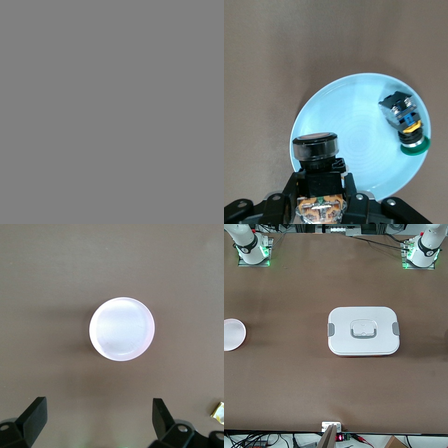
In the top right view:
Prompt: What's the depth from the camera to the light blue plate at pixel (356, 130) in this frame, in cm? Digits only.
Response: 24

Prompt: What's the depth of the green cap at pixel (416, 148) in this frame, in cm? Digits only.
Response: 23

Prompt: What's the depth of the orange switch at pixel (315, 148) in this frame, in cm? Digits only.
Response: 13

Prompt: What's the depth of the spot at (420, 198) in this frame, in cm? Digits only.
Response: 30

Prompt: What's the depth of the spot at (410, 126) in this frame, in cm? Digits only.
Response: 21

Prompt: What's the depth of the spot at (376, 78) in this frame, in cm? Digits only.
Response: 21

